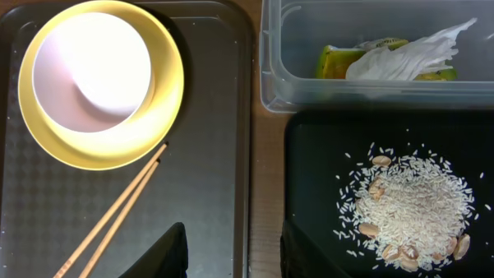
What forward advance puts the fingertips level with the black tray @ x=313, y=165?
7.1 inches.
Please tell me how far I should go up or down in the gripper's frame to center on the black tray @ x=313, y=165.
Down: 2.6 inches.
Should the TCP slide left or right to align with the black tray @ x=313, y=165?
Right.
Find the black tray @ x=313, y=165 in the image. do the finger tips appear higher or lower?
Lower.
